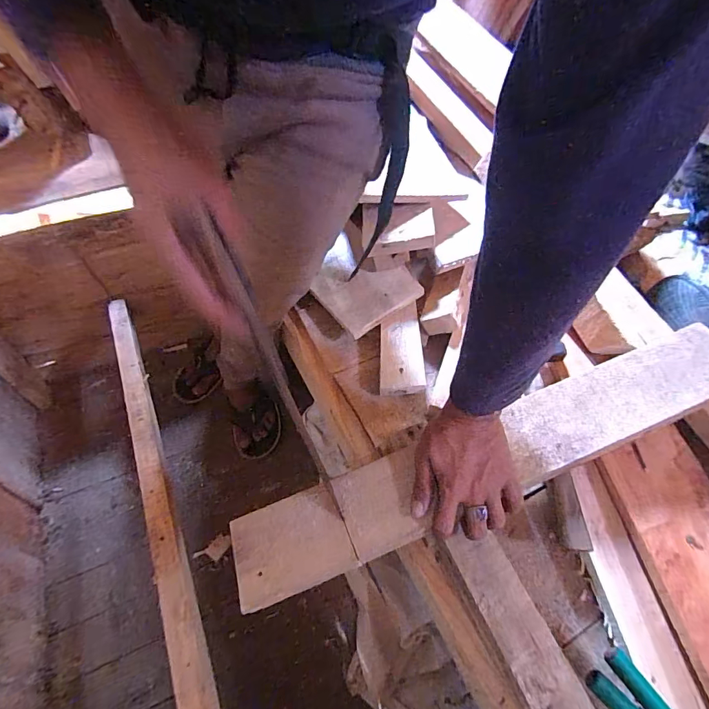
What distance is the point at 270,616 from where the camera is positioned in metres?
0.771

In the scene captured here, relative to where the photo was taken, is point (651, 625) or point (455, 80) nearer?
point (651, 625)

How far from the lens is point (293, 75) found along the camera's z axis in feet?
1.327

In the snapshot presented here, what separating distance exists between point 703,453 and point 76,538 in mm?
1102

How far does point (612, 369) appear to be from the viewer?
46.8 cm

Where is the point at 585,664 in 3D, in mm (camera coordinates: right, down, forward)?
(234, 314, 388)

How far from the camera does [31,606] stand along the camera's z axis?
0.744 m

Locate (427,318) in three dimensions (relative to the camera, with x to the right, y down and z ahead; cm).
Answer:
(10.9, -5.0, 61.0)

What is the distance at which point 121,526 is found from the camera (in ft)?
2.911

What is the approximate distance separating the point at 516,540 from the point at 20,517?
0.901 m

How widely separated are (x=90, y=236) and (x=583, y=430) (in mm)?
926

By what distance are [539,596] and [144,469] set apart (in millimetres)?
564

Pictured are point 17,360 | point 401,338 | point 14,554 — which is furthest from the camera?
point 17,360

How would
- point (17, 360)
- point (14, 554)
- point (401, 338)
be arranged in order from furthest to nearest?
point (17, 360)
point (14, 554)
point (401, 338)

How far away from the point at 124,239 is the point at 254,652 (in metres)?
0.838

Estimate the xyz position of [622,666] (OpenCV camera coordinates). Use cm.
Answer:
(25.2, 29.3, 35.8)

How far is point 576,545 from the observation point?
1.357ft

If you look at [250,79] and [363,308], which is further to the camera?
[363,308]

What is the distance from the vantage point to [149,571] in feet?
2.732

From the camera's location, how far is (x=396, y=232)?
0.598 metres

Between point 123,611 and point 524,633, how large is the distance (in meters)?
0.756

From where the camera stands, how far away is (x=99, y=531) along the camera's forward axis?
87.5 centimetres

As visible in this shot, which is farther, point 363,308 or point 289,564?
point 363,308
